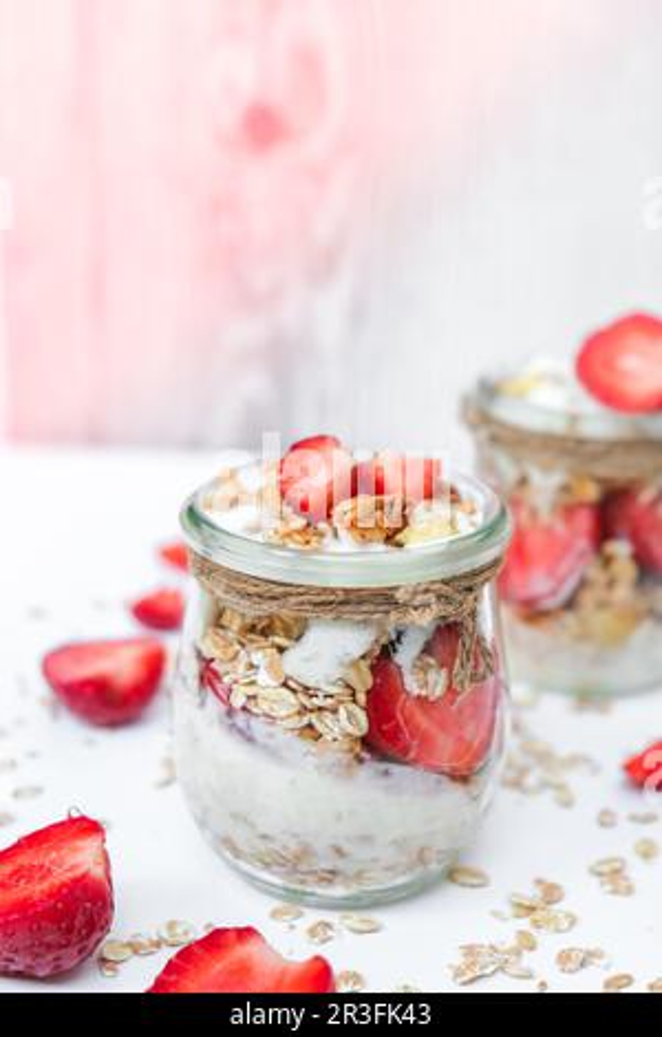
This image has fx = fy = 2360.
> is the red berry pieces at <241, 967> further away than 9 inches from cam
Yes
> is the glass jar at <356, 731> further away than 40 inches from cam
No
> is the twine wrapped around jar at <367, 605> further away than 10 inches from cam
Yes
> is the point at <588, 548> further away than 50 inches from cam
No
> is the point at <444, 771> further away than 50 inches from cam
No
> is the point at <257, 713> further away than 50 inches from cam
No
